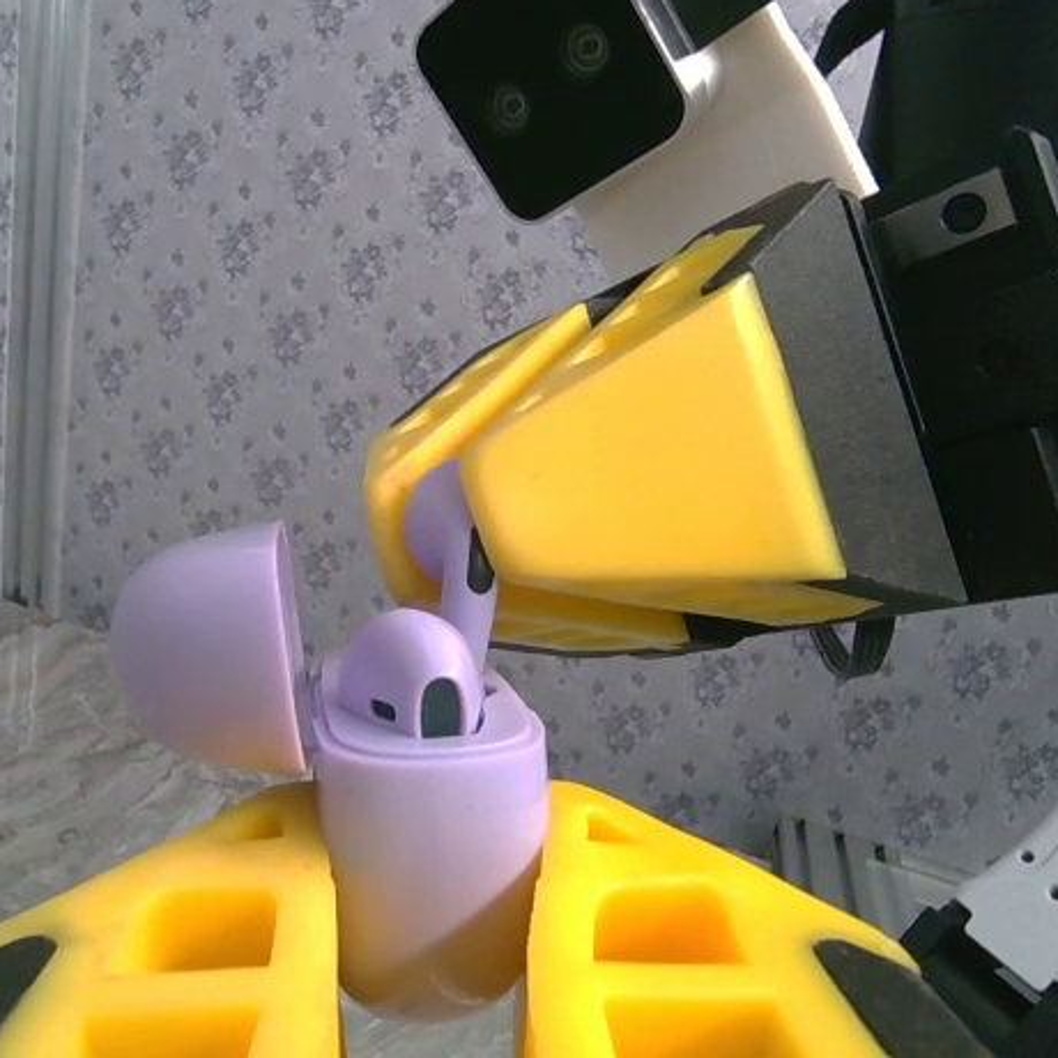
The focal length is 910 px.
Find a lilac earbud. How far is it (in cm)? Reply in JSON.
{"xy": [408, 672], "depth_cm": 8.1}
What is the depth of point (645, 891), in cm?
7.6
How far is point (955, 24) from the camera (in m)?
0.184
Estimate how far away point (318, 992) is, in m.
0.062
